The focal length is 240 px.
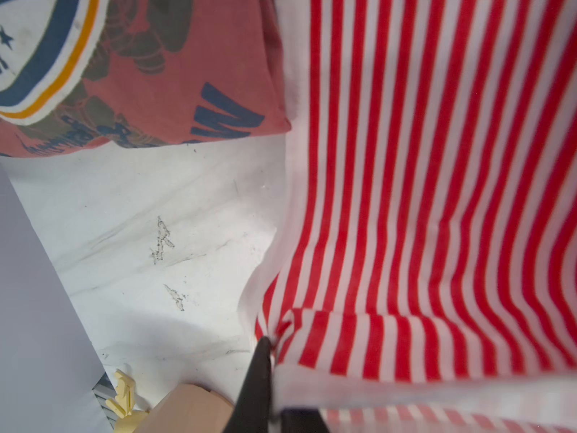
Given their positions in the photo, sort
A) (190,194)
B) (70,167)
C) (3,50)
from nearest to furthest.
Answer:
(3,50)
(190,194)
(70,167)

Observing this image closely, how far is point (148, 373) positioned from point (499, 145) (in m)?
0.384

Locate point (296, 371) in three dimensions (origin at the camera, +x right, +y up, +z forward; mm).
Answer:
(2, -44, 75)

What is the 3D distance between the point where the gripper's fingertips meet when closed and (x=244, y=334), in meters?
0.120

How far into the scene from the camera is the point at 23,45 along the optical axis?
3.53 inches

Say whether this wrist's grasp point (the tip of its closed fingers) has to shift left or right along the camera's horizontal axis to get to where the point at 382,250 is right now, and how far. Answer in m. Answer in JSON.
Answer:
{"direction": "right", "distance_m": 0.055}

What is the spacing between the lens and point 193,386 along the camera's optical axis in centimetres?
25.8

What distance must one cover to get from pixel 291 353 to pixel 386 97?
0.112 meters

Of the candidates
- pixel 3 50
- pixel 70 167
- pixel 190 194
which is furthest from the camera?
pixel 70 167

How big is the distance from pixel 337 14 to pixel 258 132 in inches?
2.19

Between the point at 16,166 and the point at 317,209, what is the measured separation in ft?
0.930

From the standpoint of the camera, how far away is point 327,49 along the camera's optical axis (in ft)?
0.354

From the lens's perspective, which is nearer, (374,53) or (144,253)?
(374,53)

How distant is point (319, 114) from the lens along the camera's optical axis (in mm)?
119

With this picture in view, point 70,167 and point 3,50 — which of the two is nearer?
point 3,50

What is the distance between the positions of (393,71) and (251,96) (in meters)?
0.061

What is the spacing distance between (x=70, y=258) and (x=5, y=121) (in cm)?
16.8

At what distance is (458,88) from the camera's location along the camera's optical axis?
0.333 ft

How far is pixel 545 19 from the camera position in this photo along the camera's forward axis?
88mm

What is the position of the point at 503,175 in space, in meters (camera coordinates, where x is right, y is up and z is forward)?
(0.094, 0.017, 0.111)

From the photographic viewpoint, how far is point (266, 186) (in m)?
0.145

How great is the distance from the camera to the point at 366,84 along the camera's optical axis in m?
0.109

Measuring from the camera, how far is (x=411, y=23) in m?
0.096

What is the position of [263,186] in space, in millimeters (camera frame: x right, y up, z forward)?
(-15, 17, 146)

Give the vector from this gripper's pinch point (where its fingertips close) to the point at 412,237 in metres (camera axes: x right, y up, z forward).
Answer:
(0.069, 0.040, 0.034)

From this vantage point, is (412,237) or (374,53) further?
(412,237)

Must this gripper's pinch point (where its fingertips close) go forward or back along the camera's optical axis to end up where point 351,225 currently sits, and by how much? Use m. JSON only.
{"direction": "forward", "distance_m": 0.039}
